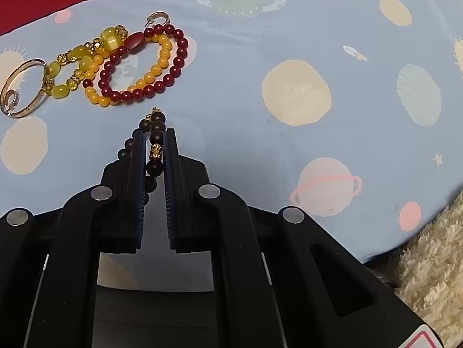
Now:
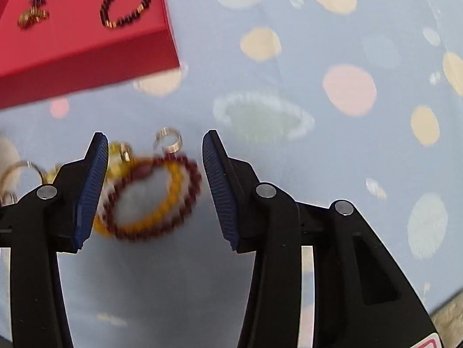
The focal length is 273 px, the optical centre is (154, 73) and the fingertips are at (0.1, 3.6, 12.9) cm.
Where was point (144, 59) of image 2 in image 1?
out of view
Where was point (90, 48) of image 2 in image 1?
out of view
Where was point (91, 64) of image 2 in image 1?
out of view
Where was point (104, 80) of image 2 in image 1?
out of view
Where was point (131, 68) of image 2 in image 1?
out of view
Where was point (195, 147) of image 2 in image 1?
[180, 23]
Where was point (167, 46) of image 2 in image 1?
out of view
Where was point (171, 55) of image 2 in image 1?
out of view
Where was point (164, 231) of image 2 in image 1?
[157, 90]
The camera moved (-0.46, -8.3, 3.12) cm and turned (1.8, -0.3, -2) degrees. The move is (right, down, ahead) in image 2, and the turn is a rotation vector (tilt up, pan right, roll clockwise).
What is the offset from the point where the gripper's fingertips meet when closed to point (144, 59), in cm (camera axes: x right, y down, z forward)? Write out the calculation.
Match in image 1: out of view, so can't triangulate
Depth by eye ~ 20.4 cm
Right of the camera = (x - centre x) * depth / focal length = (144 - 154) * 20.4 / 273 = -0.7 cm
Down from the camera = (y - centre y) * depth / focal length = (59 - 73) * 20.4 / 273 = -1.0 cm
Offset = (right, down, depth) - fingertips = (-0.7, -1.0, 20.4) - (0.1, 3.6, 12.9) = (-0.8, -4.6, 7.5) cm
Would closing now pinch that exact spot? no
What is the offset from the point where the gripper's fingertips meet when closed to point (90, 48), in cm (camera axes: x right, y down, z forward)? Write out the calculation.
Match in image 1: out of view, so can't triangulate
Depth by eye ~ 18.8 cm
Right of the camera ~ -4.6 cm
Down from the camera ~ -1.7 cm
Offset = (right, down, depth) - fingertips = (-4.6, -1.7, 18.8) - (0.1, 3.6, 12.9) = (-4.7, -5.3, 5.9) cm
Would closing now pinch that exact spot? no
